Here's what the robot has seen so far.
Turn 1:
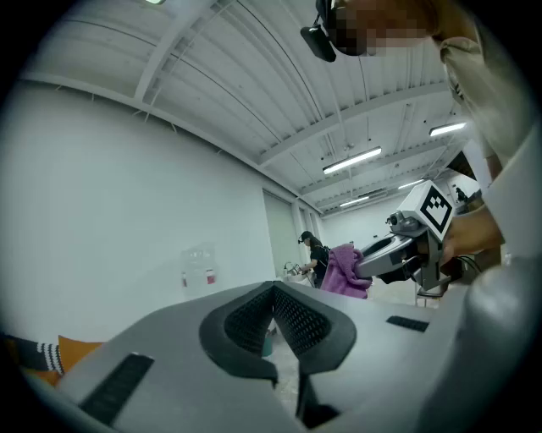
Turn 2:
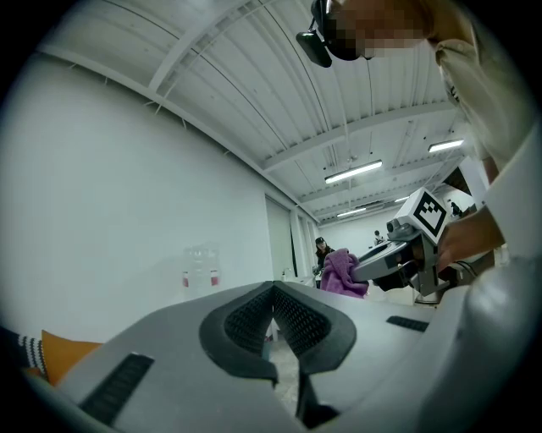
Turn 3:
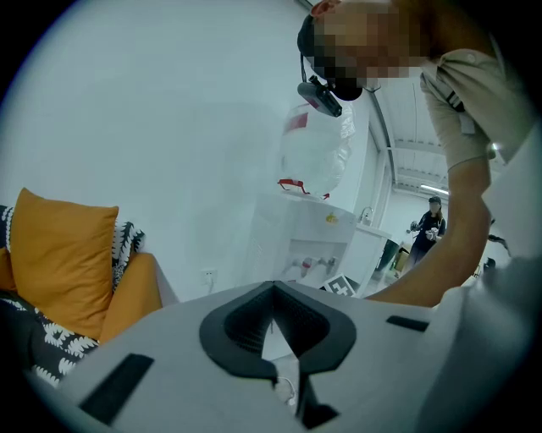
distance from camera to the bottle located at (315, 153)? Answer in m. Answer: 0.37m.
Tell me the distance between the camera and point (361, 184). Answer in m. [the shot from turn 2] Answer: 3.18m.
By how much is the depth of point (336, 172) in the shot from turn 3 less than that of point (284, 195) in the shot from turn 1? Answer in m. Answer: 2.99m.
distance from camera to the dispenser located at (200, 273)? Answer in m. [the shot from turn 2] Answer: 0.74m.
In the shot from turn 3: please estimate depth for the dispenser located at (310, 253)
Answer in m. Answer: 0.37m.
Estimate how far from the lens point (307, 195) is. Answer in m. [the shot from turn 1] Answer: 3.89m.
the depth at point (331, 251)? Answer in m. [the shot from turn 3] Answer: 0.40m.
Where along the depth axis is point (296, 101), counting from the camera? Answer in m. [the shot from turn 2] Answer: 1.29m.
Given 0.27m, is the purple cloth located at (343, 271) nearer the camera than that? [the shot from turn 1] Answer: Yes.
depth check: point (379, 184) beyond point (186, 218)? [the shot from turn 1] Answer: Yes.
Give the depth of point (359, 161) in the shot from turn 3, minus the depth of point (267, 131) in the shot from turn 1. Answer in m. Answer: -0.46m.
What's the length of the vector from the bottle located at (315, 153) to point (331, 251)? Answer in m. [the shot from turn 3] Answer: 0.33m.
